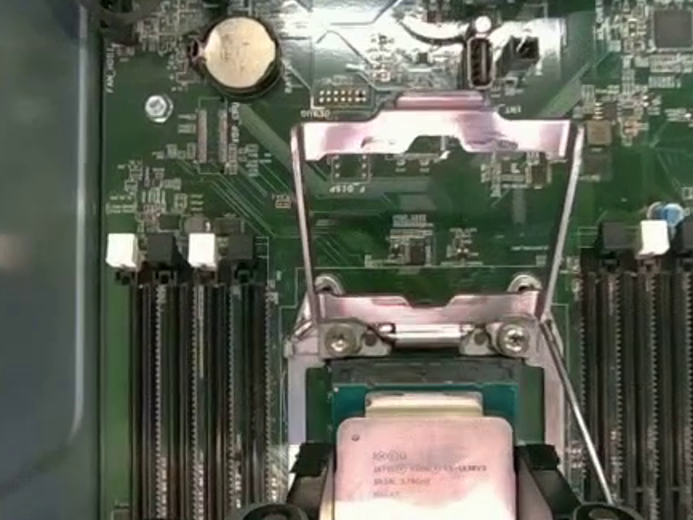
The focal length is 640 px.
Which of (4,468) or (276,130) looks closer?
(4,468)

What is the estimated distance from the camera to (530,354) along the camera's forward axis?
0.17m

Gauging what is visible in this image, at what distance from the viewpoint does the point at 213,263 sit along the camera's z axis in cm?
16.3

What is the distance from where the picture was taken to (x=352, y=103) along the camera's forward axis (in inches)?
6.95

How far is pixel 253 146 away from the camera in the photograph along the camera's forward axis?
17.8cm

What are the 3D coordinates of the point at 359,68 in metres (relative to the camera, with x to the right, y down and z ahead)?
(0.004, -0.054, 0.176)

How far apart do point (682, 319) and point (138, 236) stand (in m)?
0.15

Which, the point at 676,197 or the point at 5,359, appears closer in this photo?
the point at 5,359

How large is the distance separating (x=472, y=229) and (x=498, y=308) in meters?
0.02

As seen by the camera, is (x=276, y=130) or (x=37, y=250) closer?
(x=37, y=250)

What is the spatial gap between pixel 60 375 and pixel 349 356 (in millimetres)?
73

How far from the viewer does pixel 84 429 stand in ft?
0.58

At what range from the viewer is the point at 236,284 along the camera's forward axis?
17.1cm

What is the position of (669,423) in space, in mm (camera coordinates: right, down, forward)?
(88, 45, 170)

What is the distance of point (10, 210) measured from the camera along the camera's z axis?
0.14 m

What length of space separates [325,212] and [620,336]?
3.47 inches

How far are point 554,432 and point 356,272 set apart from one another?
70 millimetres

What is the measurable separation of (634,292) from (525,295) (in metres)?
0.03

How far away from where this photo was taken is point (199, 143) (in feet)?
0.59

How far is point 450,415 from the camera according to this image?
15.8 cm

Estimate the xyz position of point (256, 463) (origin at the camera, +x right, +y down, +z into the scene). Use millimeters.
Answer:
(-24, 55, 178)
